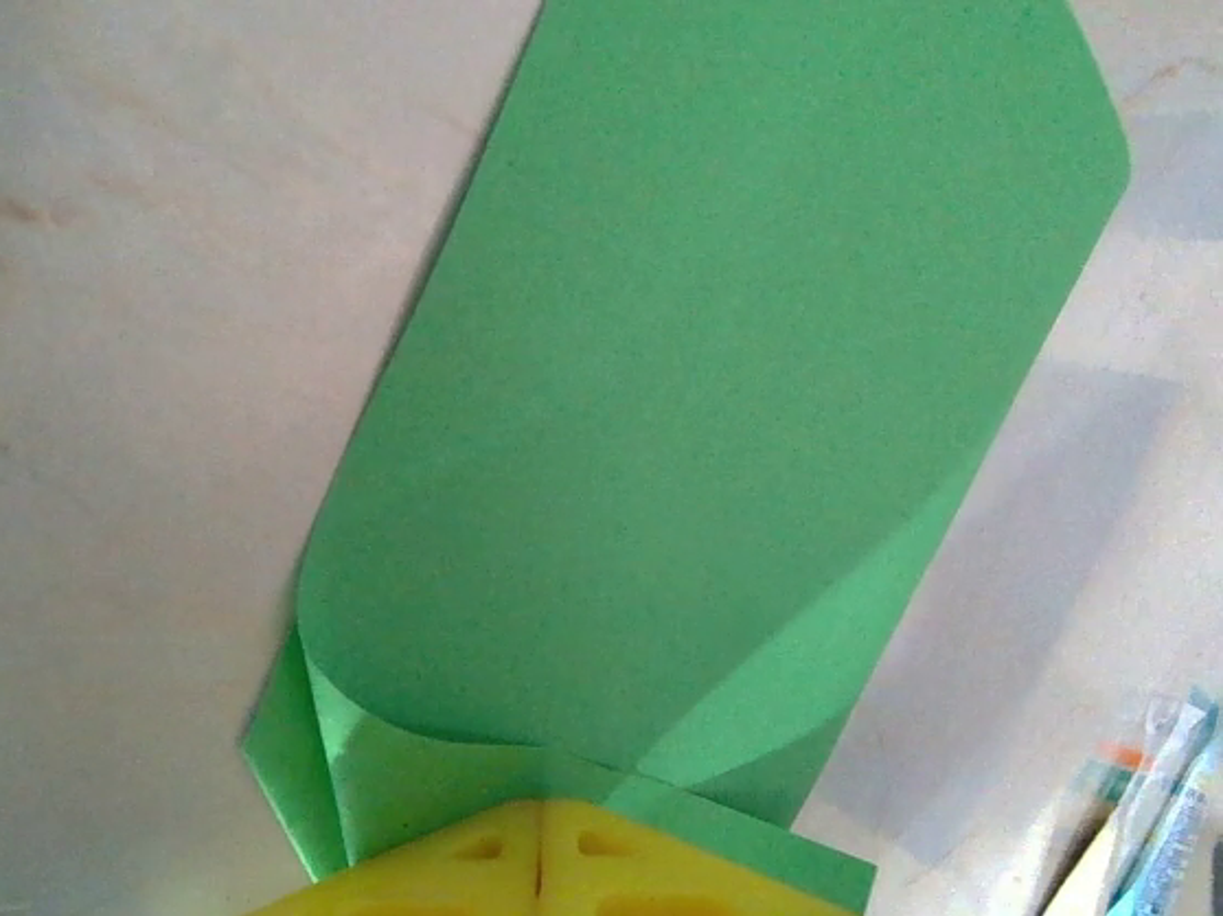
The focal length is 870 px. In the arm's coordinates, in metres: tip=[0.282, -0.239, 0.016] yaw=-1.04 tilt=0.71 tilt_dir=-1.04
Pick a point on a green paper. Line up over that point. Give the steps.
Green paper: pixel (768, 246)
Spot straight below the gripper: (531, 840)
Gap right in the image ≈ 0.030 m
Gap up in the image ≈ 0.060 m
Image right, in the arm's axes = (cos(yaw), sin(yaw)) = (cos(-1.04), sin(-1.04)) = (0.506, -0.862)
Image up, in the arm's axes = (-sin(yaw), cos(yaw)) = (0.862, 0.506)
Move = gap right × image right + gap up × image up = 0.030 × (0.506, -0.862) + 0.060 × (0.862, 0.506) = (0.067, 0.005) m
New position = tip + move = (0.282, -0.239) + (0.067, 0.005) = (0.349, -0.234) m
Distance to move = √(0.067² + 0.005²) = 0.067 m
Lined up before moving (within 0.02 m)? 0.067 ≥ 0.02, so no
